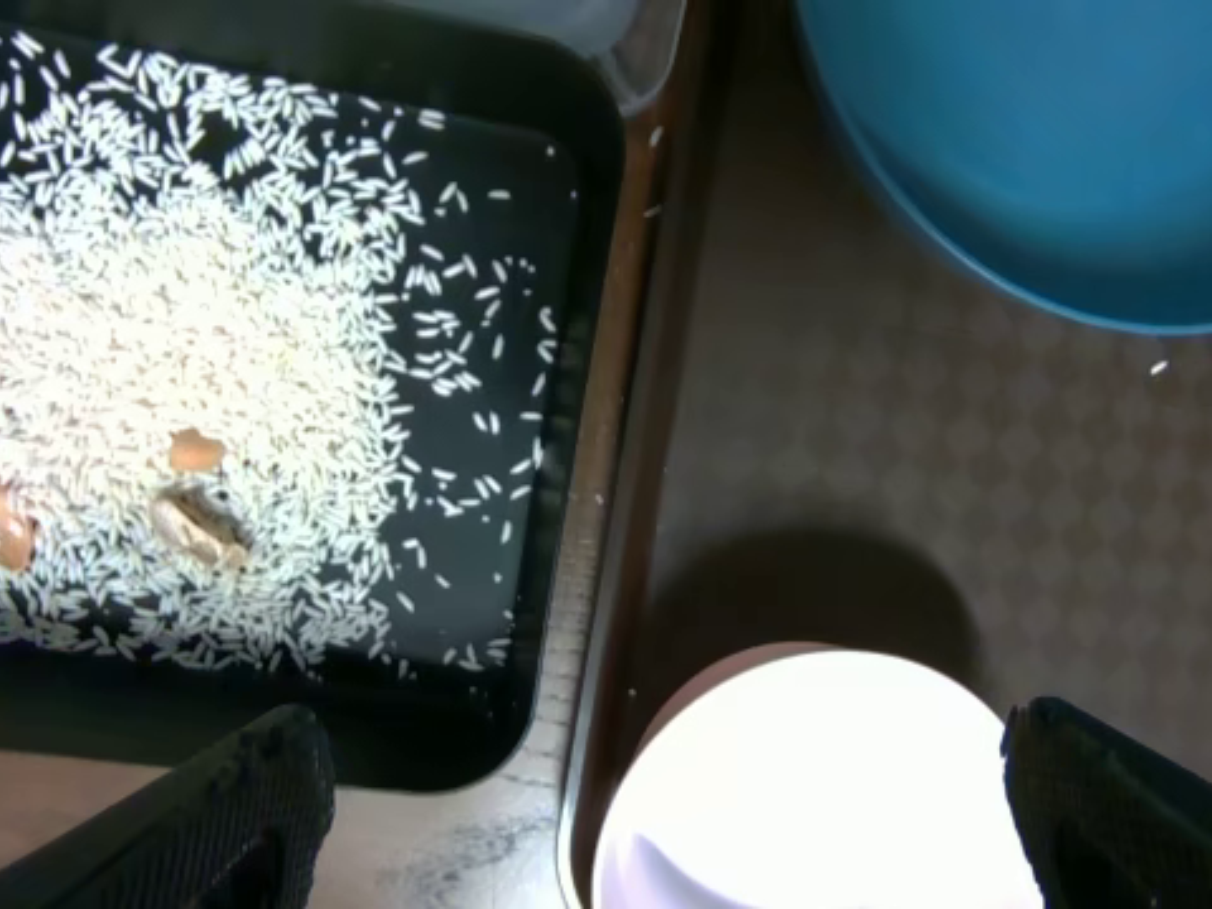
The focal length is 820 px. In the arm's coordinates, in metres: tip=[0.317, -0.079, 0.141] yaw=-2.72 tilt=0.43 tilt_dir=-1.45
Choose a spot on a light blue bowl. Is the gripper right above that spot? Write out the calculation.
Light blue bowl: pixel (1170, 160)
Spot straight below the gripper: (591, 548)
Error right in the picture: about 0.177 m
Error up in the picture: about 0.120 m
Picture right, in the arm's axes = (cos(yaw), sin(yaw)) = (cos(-2.72), sin(-2.72)) = (-0.912, -0.409)
Picture up, in the arm's axes = (-sin(yaw), cos(yaw)) = (0.409, -0.912)
Move = error right * picture right + error up * picture up = 0.177 * (-0.912, -0.409) + 0.120 * (0.409, -0.912) = (-0.112, -0.182) m
Target = tip + move = (0.317, -0.079) + (-0.112, -0.182) = (0.205, -0.261) m
Length of the move = sqrt((-0.112)^2 + (-0.182)^2) = 0.214 m
Lined up (within 0.02 m)? 0.214 >= 0.02, so no
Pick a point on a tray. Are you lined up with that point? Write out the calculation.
Tray: pixel (422, 718)
Spot straight below the gripper: (591, 548)
Error right in the picture: about -0.048 m
Error up in the picture: about -0.049 m
Picture right, in the arm's axes = (cos(yaw), sin(yaw)) = (cos(-2.72), sin(-2.72)) = (-0.912, -0.409)
Picture up, in the arm's axes = (-sin(yaw), cos(yaw)) = (0.409, -0.912)
Move = error right * picture right + error up * picture up = -0.048 * (-0.912, -0.409) + (-0.049) * (0.409, -0.912) = (0.024, 0.064) m
Target = tip + move = (0.317, -0.079) + (0.024, 0.064) = (0.341, -0.015) m
Length of the move = sqrt(0.024^2 + 0.064^2) = 0.068 m
Lined up (within 0.02 m)? 0.068 >= 0.02, so no
